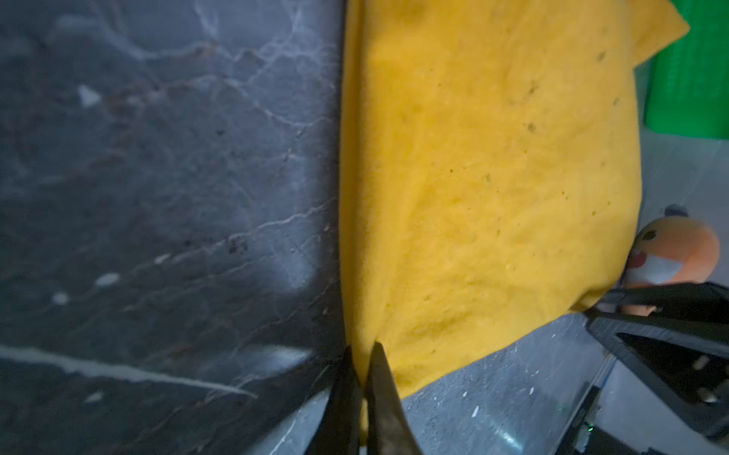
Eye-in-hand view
The distance from the camera to pixel x=411, y=371 is 11.1 cm.
Of pixel x=328, y=365 and pixel x=292, y=83, the camera is closer to pixel x=292, y=83.
The z-distance from the camera to pixel x=322, y=236 is 8.1 cm.
The distance from the camera to pixel x=554, y=440 is 32.5 cm.
The estimated depth of pixel x=354, y=76 from the camera is 7.4 cm.
The range from the camera to pixel x=256, y=403 is 7.6 cm.
